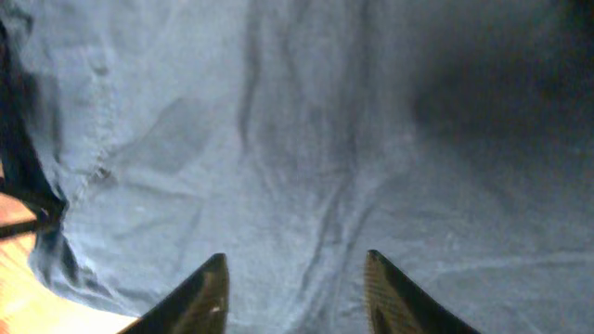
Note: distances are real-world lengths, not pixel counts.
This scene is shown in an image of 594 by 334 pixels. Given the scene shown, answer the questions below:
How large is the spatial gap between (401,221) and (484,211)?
0.140ft

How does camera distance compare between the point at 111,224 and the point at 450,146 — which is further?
the point at 111,224

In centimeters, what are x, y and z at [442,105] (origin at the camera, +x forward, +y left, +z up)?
(15.7, -7.7, 3.2)

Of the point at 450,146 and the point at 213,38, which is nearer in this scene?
the point at 450,146

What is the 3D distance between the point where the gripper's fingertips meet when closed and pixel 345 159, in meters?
0.10

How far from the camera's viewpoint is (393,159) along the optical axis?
6.64 inches

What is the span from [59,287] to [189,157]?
0.18 m

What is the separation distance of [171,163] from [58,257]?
0.15 metres

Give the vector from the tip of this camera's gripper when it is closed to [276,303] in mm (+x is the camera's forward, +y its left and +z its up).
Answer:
(113, 12, -61)

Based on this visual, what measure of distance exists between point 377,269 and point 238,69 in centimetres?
14.9

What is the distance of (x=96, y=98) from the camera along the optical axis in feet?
0.73

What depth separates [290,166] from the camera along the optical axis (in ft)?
0.61

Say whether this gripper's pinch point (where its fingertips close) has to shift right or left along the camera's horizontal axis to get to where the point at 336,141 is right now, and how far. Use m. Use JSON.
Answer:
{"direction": "right", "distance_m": 0.025}

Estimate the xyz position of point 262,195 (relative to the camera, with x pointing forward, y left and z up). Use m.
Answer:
(0.196, 0.021, -0.019)

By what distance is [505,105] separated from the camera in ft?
0.49

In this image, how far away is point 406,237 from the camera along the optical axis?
0.572 feet

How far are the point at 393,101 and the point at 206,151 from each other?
12.2cm

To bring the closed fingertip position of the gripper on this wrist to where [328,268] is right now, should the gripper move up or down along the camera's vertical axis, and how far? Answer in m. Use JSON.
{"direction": "down", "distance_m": 0.031}

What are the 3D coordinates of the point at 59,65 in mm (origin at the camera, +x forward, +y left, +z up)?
(228, 179, 77)

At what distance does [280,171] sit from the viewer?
0.19 m

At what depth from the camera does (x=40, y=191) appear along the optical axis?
0.25m

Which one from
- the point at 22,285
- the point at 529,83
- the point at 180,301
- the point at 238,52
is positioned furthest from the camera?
the point at 22,285

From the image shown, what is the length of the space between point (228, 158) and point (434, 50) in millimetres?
135

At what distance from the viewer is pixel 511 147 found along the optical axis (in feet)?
0.49

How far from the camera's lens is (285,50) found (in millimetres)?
176

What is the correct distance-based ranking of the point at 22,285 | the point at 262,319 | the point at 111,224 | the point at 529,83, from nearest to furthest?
the point at 529,83
the point at 262,319
the point at 111,224
the point at 22,285
